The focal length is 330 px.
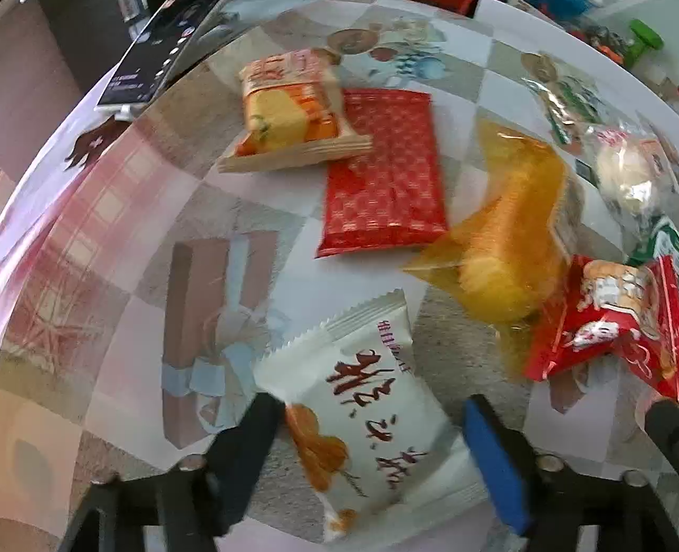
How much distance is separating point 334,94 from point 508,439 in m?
0.163

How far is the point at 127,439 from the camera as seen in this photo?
0.105 meters

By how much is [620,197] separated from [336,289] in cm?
18.5

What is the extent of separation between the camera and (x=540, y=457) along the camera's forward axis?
0.065 meters

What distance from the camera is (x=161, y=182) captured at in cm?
14.0

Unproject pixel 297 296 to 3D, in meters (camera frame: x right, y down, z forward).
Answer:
(-0.017, 0.008, 0.134)

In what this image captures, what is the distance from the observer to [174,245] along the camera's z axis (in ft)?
0.452

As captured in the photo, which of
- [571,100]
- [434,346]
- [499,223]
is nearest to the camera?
[499,223]

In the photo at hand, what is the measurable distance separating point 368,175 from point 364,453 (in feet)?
0.377

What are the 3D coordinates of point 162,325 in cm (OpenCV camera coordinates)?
(-7.8, 1.9, 12.5)

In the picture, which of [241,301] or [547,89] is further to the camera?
[547,89]

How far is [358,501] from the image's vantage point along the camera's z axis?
0.090 m

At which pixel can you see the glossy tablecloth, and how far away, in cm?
(122, 322), 11.9 cm

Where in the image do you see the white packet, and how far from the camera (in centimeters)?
[369,417], 9.7 centimeters

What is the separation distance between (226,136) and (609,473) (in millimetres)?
273

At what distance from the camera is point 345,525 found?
89 millimetres

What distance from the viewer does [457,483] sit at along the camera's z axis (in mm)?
91

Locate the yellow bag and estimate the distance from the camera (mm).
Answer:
[512, 247], 98 mm

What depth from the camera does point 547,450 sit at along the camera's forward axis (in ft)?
0.349

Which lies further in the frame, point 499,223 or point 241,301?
point 241,301
